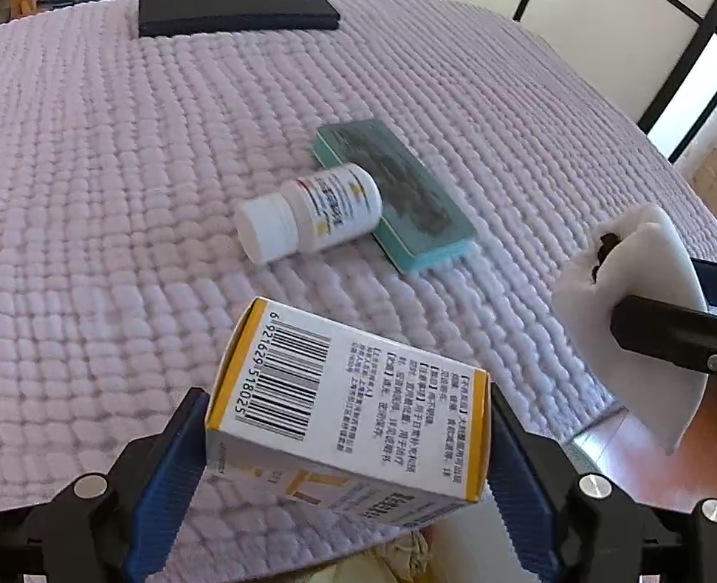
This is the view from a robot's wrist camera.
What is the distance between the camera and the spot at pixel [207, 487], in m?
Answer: Roughly 0.136 meters.
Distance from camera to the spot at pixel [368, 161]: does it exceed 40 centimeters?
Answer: No.
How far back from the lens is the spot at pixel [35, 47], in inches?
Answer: Roughly 9.8 inches.
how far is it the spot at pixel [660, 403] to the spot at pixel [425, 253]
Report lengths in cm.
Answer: Roughly 11.6 centimeters.
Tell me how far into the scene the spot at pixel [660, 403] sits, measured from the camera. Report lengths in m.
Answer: Roughly 0.124 meters.
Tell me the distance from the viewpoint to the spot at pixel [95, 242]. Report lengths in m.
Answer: Roughly 0.174 meters.
